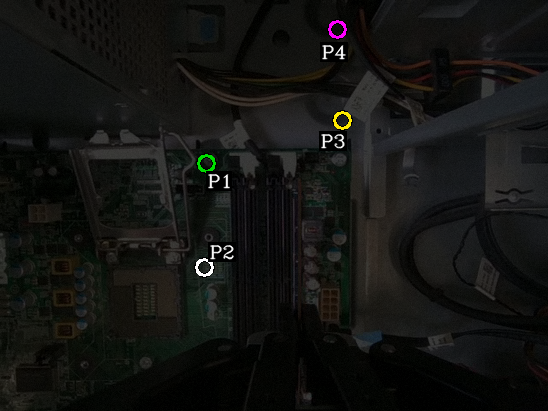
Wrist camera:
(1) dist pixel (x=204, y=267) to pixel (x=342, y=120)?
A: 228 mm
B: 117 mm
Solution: B: 117 mm
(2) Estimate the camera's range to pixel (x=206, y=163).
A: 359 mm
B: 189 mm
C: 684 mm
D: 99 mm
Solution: B: 189 mm
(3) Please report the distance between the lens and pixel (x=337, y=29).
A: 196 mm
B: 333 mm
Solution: A: 196 mm
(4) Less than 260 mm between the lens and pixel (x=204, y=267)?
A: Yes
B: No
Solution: A: Yes
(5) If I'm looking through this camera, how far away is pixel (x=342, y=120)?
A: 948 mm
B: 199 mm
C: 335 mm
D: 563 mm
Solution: B: 199 mm
